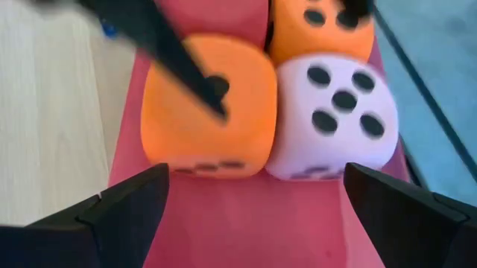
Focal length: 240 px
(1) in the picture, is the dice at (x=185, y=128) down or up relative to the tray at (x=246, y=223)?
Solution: Up.
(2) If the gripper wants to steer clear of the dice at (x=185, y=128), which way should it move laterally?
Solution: Right.
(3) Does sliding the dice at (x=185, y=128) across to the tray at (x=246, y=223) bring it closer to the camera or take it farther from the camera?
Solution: Farther.
